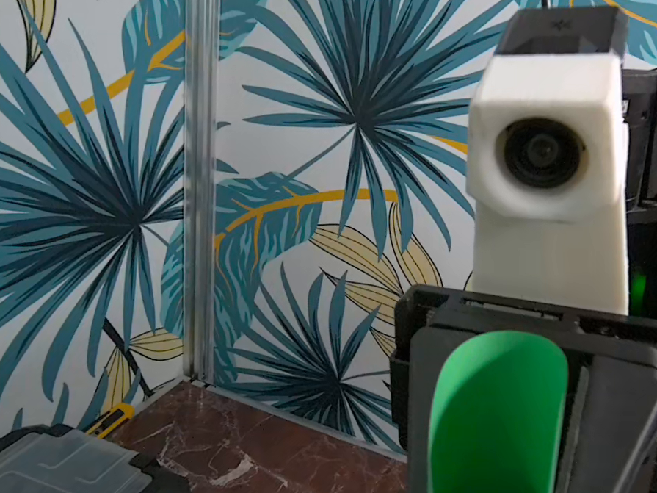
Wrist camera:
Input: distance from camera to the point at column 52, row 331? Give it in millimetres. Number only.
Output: 706
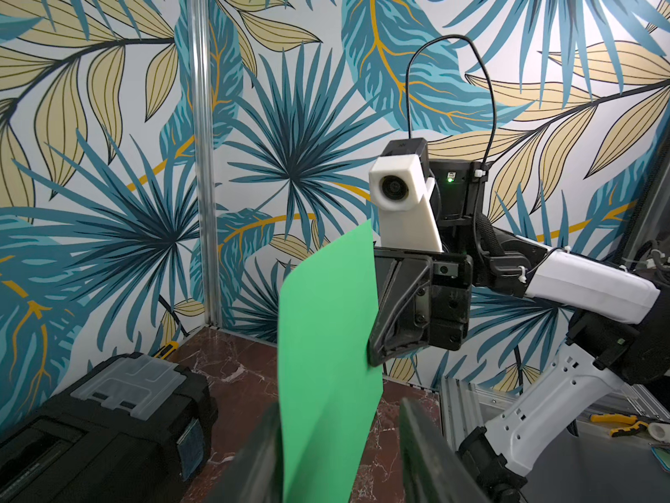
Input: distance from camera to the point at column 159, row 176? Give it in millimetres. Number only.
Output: 688
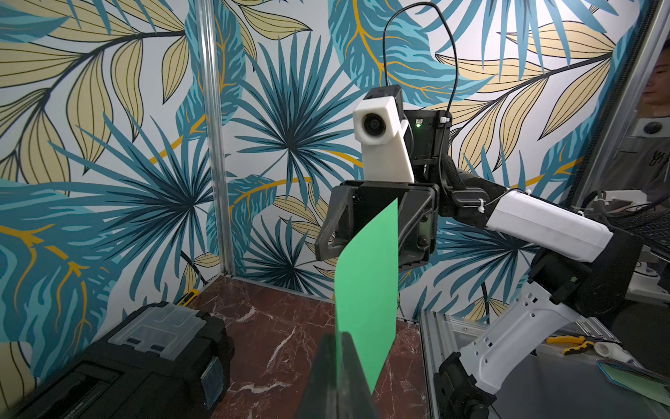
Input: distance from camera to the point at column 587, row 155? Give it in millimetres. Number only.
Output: 547
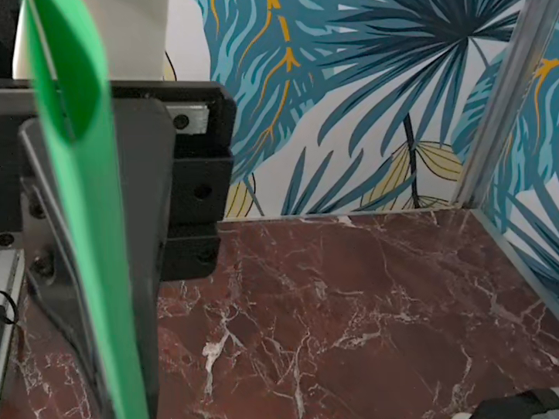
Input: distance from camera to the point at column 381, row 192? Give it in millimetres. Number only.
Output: 959
